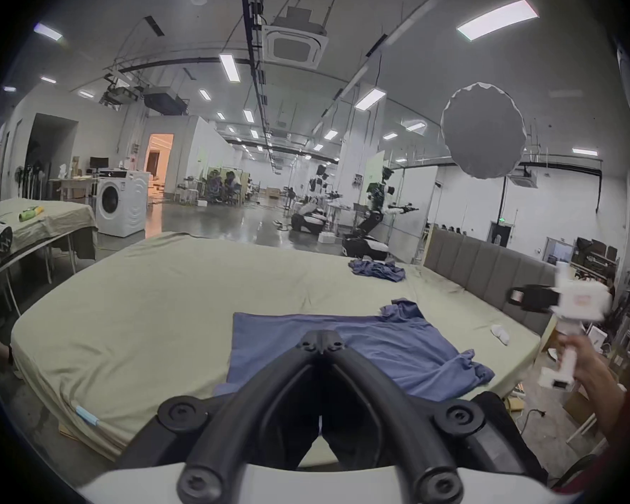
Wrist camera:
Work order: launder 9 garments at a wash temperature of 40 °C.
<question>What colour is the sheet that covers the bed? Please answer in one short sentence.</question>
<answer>The sheet is pale green.</answer>
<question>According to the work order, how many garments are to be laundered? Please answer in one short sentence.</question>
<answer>The work order specifies 9 garments.</answer>
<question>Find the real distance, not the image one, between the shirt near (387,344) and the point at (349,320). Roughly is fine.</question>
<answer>14cm</answer>
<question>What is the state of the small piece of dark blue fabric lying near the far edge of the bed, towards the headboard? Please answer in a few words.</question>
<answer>Crumpled in a heap.</answer>
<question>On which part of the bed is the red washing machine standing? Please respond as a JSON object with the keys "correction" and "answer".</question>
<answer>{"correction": "The washing machine is white, and it is not on the bed.", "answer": "It stands on the floor at the left, beyond the bed."}</answer>
